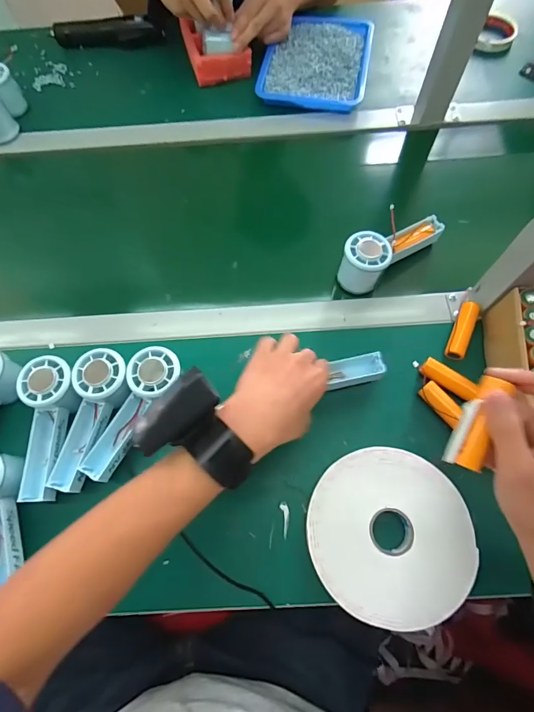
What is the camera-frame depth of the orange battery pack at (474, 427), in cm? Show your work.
Edges: (498, 377), (459, 466)
Real size parallel to the image plane ~ 7.2 cm
Size in the image = sqrt((498 - 459)**2 + (466 - 377)**2) = 97 px
Focal length ~ 380 px
Distance = focal length * real size / size in the image = 380 * 7.2 / 97 = 28.2 cm
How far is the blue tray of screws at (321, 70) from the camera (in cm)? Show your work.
Edges: (260, 67), (368, 67)
Real size parallel to the image plane ~ 18.7 cm
Size in the image = 368 - 260 = 108 px
Distance = focal length * real size / size in the image = 380 * 18.7 / 108 = 65.8 cm
